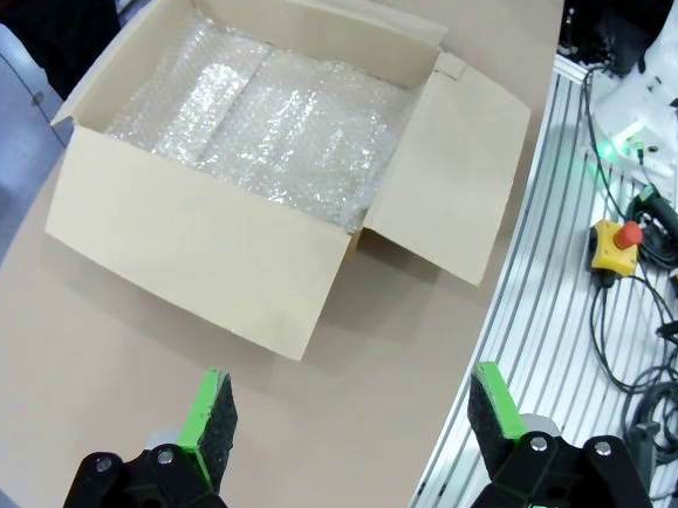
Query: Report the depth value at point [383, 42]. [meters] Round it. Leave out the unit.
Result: 0.47
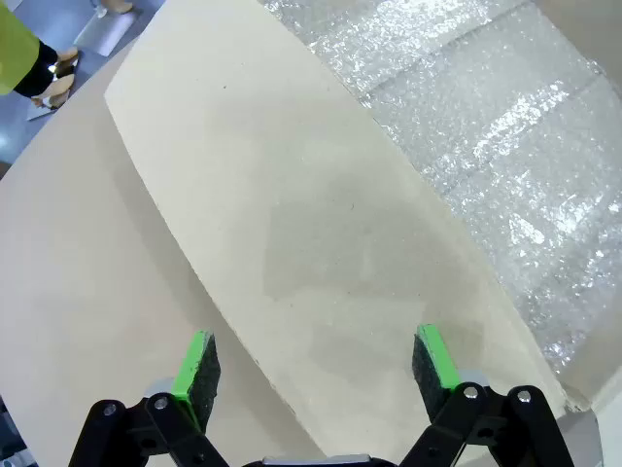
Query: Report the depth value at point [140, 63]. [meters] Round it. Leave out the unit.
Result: 0.20
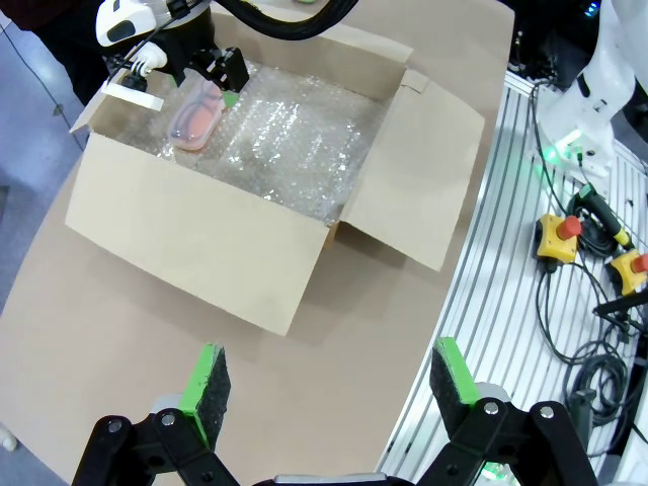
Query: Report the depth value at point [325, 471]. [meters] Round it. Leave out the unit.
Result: 0.39
